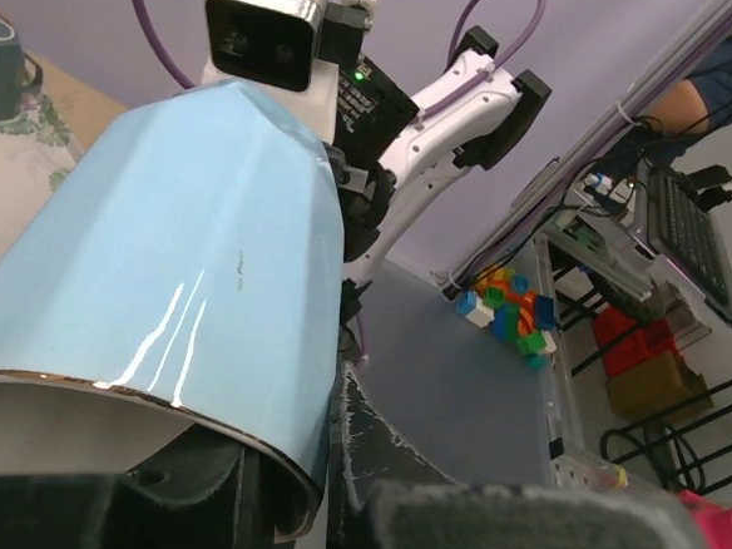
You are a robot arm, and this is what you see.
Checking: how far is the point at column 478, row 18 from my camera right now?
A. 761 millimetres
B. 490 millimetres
A
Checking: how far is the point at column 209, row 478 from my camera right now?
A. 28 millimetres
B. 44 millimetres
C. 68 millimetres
C
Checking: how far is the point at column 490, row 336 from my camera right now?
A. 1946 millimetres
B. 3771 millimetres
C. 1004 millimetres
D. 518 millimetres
C
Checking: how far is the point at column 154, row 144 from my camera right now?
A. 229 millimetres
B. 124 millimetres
B
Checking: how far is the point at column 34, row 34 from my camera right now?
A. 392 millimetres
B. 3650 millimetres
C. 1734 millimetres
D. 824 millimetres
D
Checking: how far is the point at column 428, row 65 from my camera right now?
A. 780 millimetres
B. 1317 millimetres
A
